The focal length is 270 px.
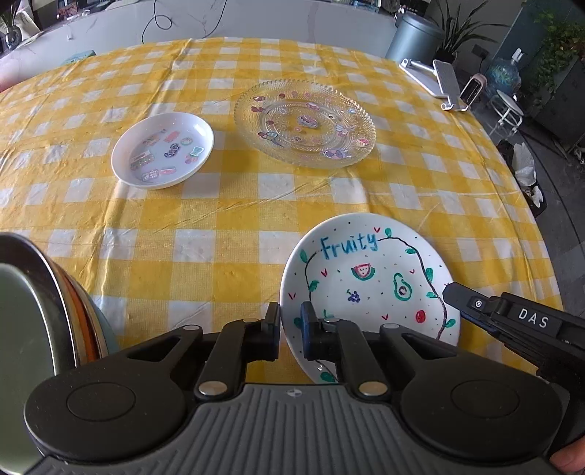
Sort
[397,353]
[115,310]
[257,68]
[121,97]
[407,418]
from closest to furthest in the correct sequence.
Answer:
[407,418] → [397,353] → [115,310] → [121,97] → [257,68]

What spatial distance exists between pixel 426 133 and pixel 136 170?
35.0 cm

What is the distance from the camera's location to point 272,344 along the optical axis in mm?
100

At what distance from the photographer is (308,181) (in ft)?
0.785

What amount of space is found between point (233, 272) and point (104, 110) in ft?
0.893

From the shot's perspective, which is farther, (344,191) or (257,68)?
(257,68)

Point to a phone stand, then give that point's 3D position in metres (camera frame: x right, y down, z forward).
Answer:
(438,79), at (0.247, -0.281, 0.353)

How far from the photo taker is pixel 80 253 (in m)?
0.171

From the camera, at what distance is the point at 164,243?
190 millimetres

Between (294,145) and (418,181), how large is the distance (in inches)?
5.41

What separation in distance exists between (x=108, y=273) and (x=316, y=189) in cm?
18.5

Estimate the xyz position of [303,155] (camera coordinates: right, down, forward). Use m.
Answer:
(0.009, -0.082, 0.243)

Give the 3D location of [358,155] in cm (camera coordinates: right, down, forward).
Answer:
(6.3, -8.5, 24.7)

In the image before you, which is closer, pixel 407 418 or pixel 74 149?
pixel 407 418

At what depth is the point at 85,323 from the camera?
85mm

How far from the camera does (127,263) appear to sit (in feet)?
0.580

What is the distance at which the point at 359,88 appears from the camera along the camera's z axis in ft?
1.115

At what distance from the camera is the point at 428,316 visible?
181 mm
